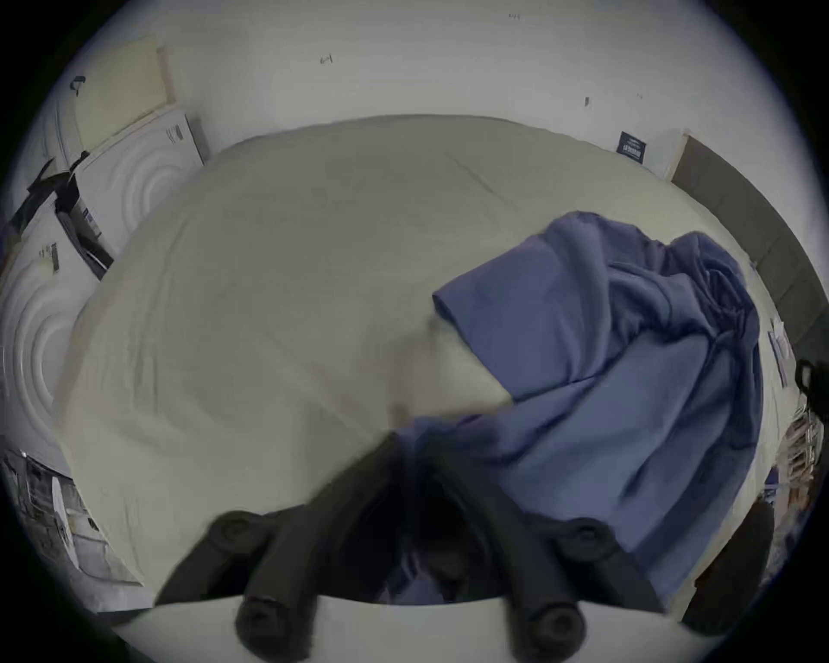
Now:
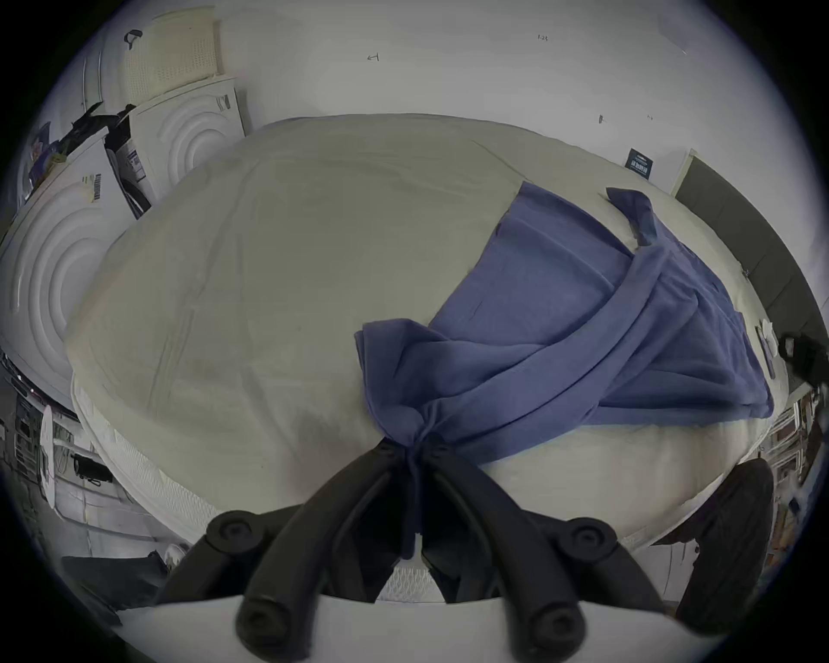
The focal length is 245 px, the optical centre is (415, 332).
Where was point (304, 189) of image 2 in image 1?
[213, 272]
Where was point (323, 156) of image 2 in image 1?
[249, 203]
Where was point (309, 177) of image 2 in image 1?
[223, 247]
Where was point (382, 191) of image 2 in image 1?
[294, 271]
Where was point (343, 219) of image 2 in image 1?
[240, 339]
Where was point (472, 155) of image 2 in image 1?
[433, 171]
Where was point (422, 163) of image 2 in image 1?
[358, 202]
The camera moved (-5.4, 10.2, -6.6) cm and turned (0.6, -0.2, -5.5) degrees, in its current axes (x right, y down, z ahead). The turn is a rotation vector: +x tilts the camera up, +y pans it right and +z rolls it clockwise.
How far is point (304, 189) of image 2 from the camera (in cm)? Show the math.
Same point in image 1: (213, 272)
Lens distortion: too large to triangulate
Depth: about 25.0 cm
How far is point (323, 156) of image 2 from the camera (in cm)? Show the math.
Same point in image 1: (249, 203)
Lens distortion: too large to triangulate
Depth: about 32.4 cm
